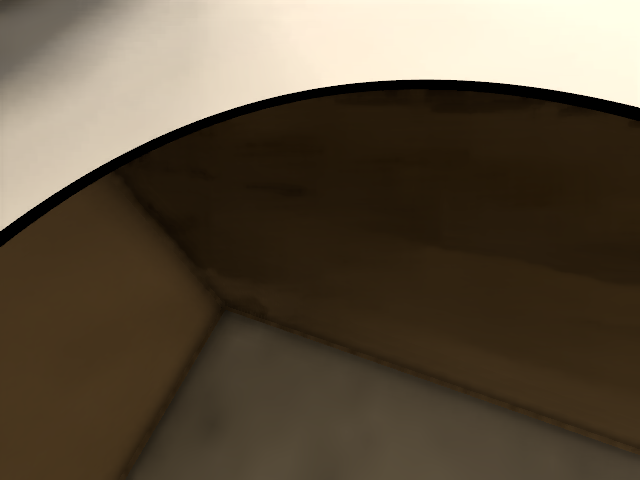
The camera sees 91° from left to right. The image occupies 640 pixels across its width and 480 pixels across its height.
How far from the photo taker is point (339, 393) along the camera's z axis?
0.44 metres

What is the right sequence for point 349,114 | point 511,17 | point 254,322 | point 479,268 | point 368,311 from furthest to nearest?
point 254,322 > point 368,311 > point 479,268 > point 349,114 > point 511,17

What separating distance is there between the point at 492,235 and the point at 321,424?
0.35 m

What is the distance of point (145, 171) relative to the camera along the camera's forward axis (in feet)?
0.93

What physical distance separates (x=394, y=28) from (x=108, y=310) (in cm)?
40.5

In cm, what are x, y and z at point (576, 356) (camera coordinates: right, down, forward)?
(20.9, 9.5, 25.8)

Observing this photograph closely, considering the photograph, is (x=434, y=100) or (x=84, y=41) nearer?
(x=84, y=41)

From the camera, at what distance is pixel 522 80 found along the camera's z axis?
1.6cm

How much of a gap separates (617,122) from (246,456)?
0.48 m

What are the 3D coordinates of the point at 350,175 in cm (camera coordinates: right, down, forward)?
(1.9, -3.9, 19.4)

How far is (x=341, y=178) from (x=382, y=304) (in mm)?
163

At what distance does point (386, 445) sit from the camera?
39.8 cm

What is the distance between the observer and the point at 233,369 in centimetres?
48.0

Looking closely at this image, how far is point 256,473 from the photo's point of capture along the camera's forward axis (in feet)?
1.30

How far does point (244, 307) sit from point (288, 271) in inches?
8.07

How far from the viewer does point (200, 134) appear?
8.49 inches

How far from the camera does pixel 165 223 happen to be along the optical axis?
14.12 inches

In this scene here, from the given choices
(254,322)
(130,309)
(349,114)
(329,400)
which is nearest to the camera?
(349,114)

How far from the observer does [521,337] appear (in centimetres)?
26.7

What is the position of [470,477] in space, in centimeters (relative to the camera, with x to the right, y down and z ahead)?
(17.5, 27.6, 36.9)

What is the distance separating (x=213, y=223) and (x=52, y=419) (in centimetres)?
24.7

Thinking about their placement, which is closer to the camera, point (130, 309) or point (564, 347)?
point (564, 347)

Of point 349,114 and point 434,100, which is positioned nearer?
point 434,100
